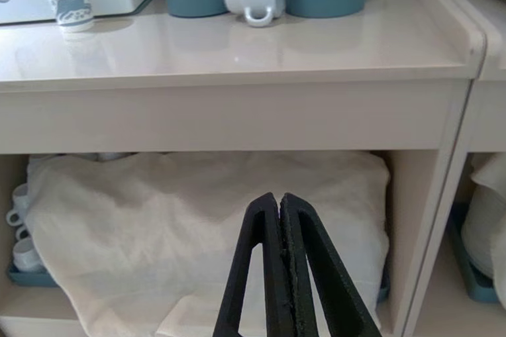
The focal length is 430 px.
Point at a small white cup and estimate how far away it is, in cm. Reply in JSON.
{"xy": [25, 255], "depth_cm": 90.4}
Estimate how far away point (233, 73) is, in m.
0.477
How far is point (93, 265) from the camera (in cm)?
84.9
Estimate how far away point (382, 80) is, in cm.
46.3
